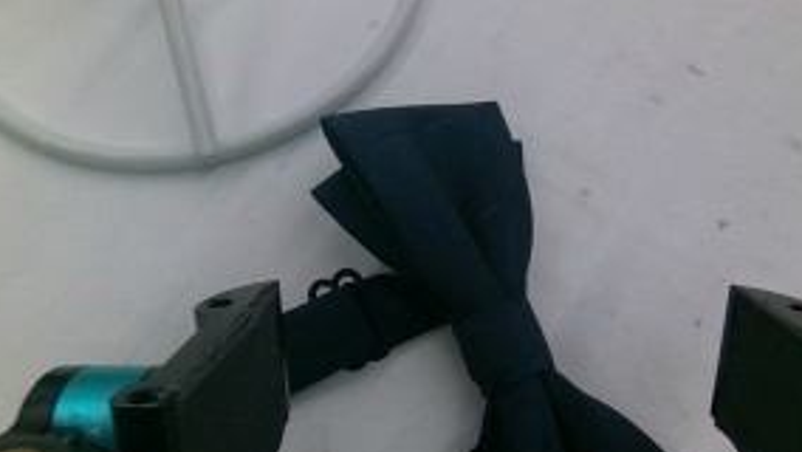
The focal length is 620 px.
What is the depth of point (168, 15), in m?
0.167
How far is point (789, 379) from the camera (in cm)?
8.3
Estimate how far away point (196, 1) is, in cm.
16.8
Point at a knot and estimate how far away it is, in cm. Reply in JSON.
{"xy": [501, 337], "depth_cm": 12.5}
